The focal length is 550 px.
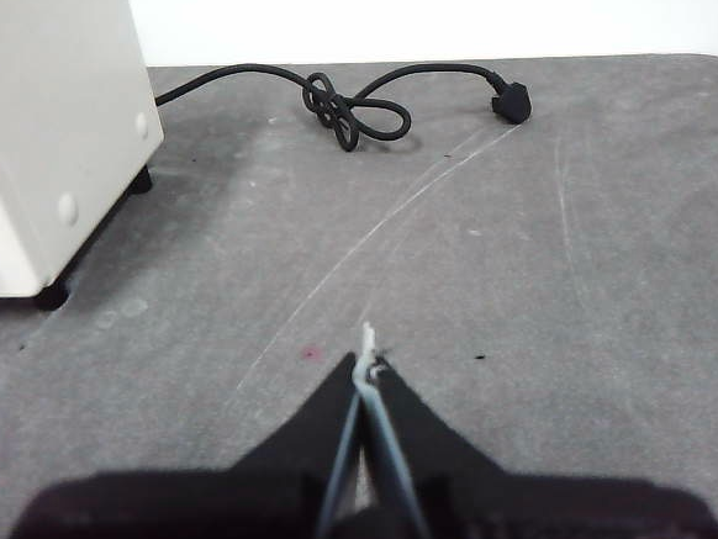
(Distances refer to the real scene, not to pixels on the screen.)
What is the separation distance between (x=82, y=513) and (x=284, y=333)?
256mm

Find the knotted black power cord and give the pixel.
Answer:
(344,106)

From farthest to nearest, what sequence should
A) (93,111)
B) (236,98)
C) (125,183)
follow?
1. (236,98)
2. (125,183)
3. (93,111)

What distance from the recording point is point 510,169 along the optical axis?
1.496 ft

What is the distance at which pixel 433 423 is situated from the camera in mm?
94

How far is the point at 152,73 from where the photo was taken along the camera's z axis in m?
0.704

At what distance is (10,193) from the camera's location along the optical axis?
0.875 feet

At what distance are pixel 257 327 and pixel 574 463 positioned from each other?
173 mm

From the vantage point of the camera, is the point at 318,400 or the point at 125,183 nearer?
the point at 318,400

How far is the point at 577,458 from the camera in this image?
0.783ft

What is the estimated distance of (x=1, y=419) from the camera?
266mm

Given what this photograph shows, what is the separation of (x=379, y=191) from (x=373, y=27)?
35.2 centimetres

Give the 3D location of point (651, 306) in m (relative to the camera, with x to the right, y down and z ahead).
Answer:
(0.165, 0.021, 0.313)

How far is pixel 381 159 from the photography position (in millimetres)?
481

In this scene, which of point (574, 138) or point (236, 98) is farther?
point (236, 98)

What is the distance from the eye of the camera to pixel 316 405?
0.099m

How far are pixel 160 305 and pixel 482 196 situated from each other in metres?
0.242

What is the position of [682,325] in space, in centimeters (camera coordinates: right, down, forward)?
(17.4, 3.0, 30.0)
